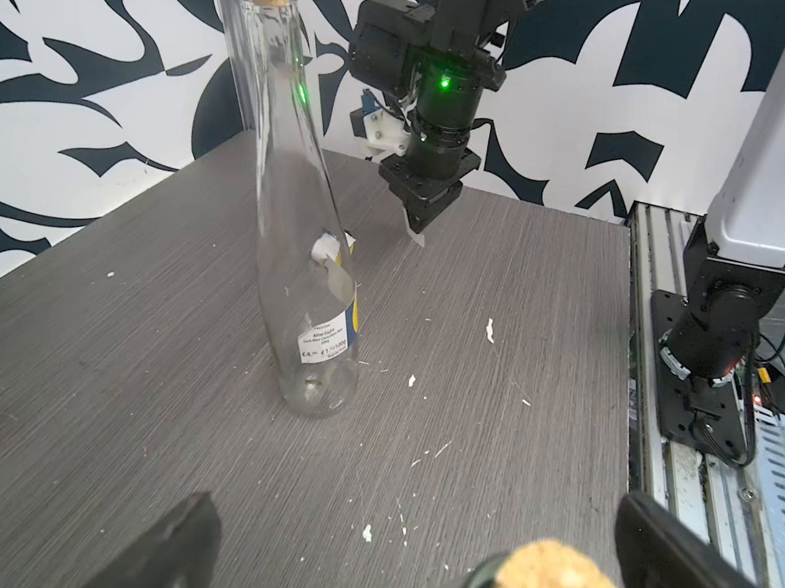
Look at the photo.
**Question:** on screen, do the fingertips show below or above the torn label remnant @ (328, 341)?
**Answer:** below

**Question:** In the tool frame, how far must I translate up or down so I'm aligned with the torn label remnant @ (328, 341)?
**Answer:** down by 9.5 cm

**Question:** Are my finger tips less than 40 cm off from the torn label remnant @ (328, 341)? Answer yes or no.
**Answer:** yes

